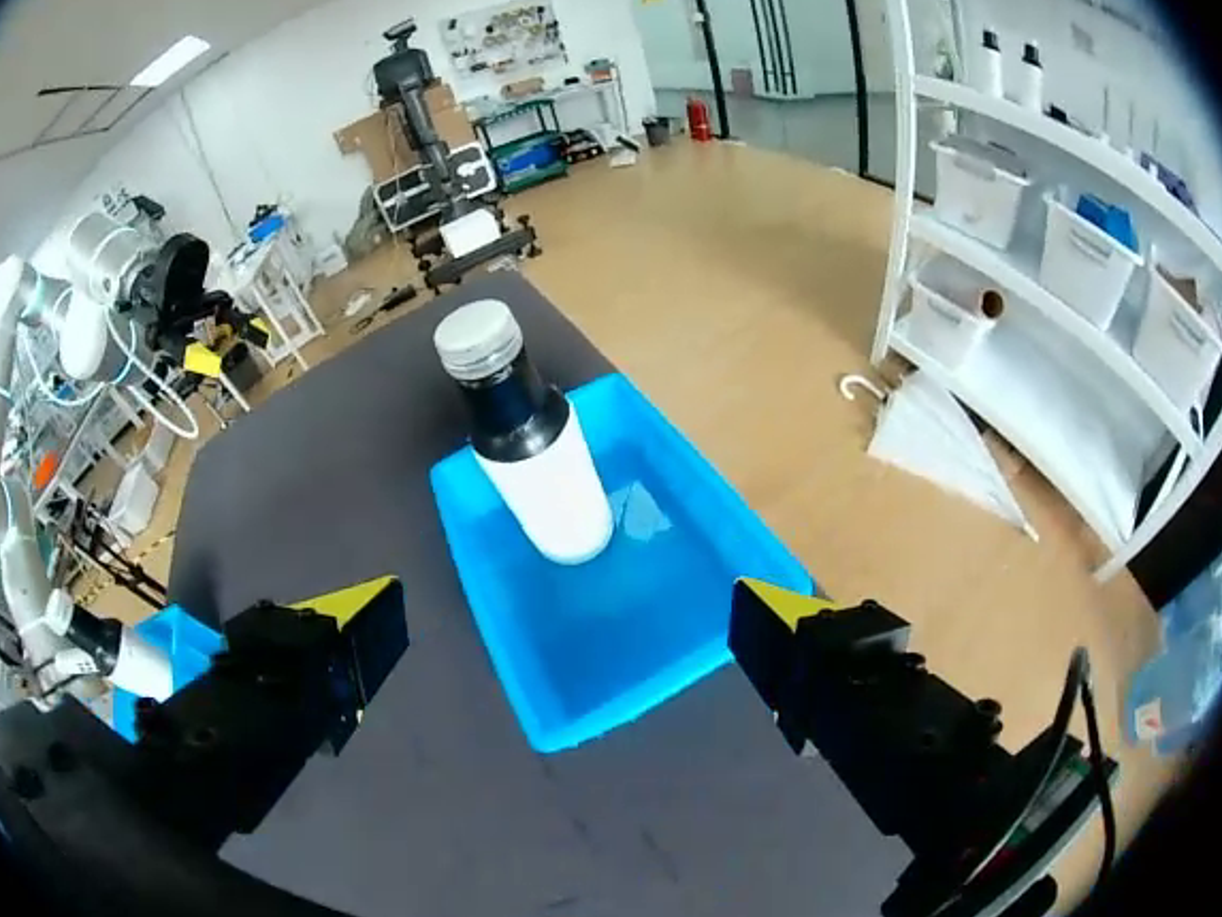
- Quick one: depth of the cap at (476, 340)?
- 7.8 inches
- Would you mind estimating how wide the cap at (476, 340) is?
- 1.5 inches
